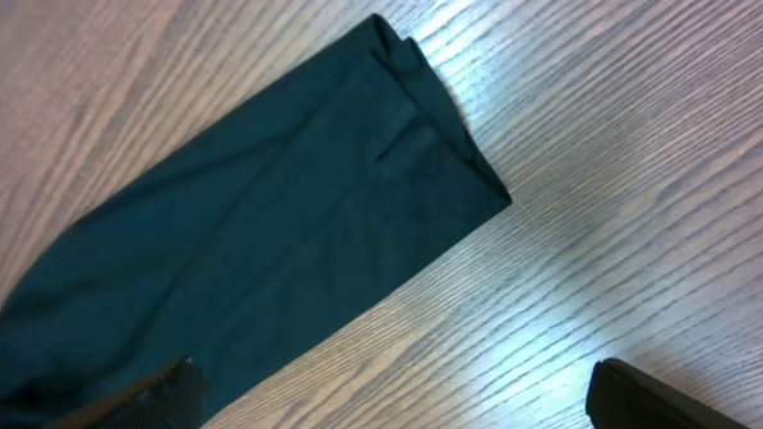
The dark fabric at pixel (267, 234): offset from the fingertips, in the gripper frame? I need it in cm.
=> left: 9.3cm, then down: 5.5cm, then forward: 19.4cm
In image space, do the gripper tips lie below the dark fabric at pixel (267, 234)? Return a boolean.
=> true
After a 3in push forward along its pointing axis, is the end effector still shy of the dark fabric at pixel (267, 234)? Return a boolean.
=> true
